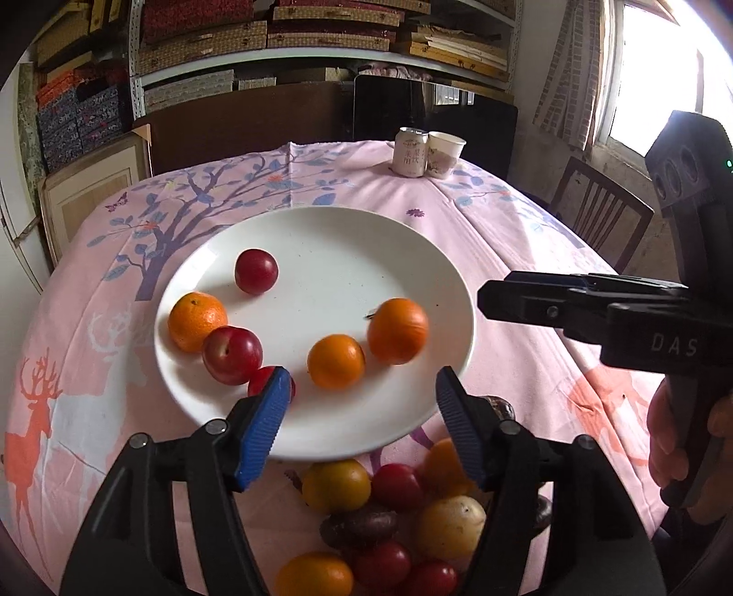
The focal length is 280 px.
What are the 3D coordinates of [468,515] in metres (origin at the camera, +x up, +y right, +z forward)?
(-0.115, 0.057, 0.111)

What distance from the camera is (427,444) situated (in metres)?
0.17

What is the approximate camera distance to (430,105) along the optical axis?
3.426 feet

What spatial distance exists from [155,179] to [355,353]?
608 mm

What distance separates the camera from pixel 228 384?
160mm

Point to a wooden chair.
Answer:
(599,211)

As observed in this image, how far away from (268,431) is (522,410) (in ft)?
0.63

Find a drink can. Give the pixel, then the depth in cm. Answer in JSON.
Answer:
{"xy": [409, 151], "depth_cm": 45.9}

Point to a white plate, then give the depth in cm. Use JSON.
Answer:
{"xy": [348, 256], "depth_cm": 28.9}

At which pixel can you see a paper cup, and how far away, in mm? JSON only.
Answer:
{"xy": [444, 153], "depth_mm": 465}

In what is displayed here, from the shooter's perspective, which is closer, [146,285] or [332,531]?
[332,531]

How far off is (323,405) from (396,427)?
5.6 cm

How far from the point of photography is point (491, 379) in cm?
20.9

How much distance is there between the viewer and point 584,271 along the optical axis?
0.33m

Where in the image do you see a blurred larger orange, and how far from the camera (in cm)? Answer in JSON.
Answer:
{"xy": [397, 330], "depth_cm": 17.8}

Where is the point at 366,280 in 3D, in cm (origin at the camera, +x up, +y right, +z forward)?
(2.1, 0.4, 26.8)

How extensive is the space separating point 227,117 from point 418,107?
2.701ft

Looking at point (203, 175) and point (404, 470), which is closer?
point (404, 470)

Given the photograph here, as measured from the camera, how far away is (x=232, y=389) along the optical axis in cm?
17.4

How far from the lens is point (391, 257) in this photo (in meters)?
0.28

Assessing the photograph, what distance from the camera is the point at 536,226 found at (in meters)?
0.40
